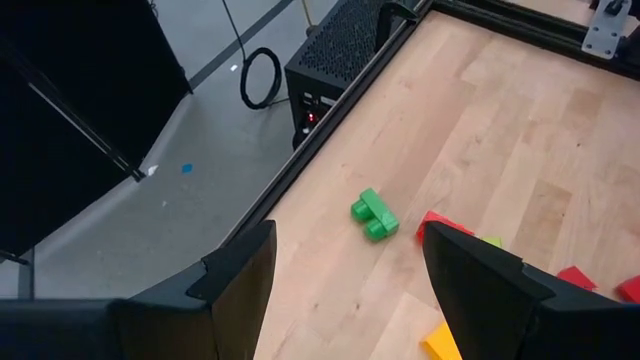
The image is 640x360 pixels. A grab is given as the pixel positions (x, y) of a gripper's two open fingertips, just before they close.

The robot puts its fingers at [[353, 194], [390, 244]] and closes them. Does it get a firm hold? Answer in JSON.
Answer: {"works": true}

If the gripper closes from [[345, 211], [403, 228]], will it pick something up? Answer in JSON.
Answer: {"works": true}

